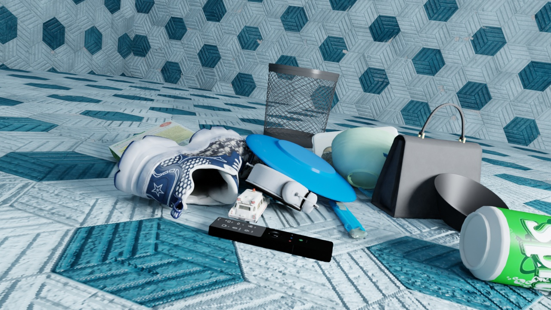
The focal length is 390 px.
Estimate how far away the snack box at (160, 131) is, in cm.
71.6
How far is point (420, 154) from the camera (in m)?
0.655
